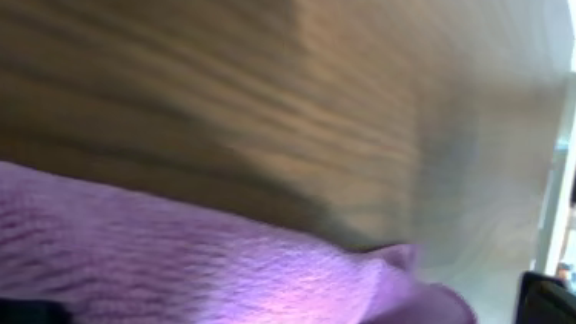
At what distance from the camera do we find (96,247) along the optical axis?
9.0cm

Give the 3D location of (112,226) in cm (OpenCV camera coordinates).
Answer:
(-3.3, 1.2, 9.4)

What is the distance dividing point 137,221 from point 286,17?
0.285ft

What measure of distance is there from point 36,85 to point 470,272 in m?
0.428

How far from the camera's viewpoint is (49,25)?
9.5cm

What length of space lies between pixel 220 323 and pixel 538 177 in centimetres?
70.1

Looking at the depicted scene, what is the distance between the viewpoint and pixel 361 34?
7.84 inches

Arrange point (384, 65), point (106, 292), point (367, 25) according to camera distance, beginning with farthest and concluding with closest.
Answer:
point (384, 65)
point (367, 25)
point (106, 292)

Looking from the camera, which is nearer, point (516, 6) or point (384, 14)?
point (384, 14)

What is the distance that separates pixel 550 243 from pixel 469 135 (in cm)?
84.0

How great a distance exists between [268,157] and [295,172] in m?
0.019

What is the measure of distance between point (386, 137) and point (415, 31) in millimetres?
55

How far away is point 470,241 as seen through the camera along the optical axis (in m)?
0.428

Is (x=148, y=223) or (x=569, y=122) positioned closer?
(x=148, y=223)

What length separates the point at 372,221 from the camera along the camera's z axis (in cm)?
24.6

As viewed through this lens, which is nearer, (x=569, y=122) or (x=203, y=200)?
(x=203, y=200)

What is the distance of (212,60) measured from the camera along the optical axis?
0.133 metres

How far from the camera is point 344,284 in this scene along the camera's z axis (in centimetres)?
18.0

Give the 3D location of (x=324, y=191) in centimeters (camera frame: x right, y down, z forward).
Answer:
(1.5, 1.1, 20.0)

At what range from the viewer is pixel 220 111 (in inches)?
5.53

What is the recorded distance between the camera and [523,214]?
64.6cm

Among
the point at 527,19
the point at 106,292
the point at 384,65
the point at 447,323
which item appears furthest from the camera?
the point at 527,19

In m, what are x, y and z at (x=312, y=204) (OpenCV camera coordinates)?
(0.009, 0.016, 0.194)
